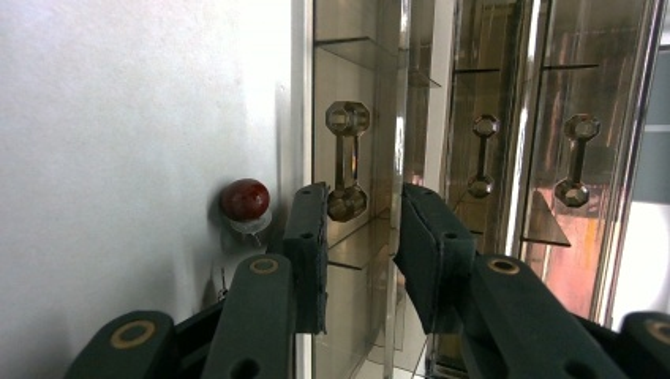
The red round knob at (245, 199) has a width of 1.1 cm.
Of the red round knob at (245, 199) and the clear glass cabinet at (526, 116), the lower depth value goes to the red round knob.
